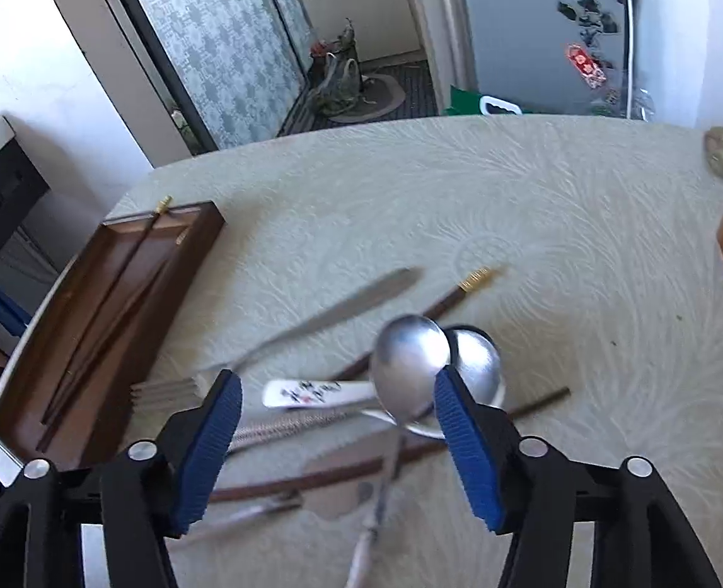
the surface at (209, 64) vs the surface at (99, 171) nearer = The surface at (99, 171)
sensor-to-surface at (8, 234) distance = 26.0 inches
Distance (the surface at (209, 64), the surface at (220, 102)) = 5.1 inches
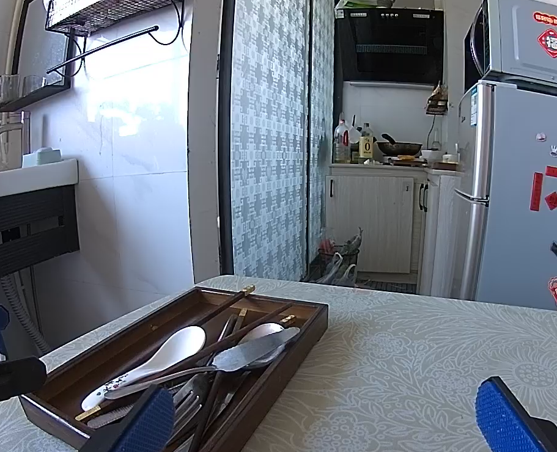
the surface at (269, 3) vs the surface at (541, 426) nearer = The surface at (541, 426)
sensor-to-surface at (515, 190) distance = 31.6 inches
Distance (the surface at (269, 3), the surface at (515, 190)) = 43.2 inches
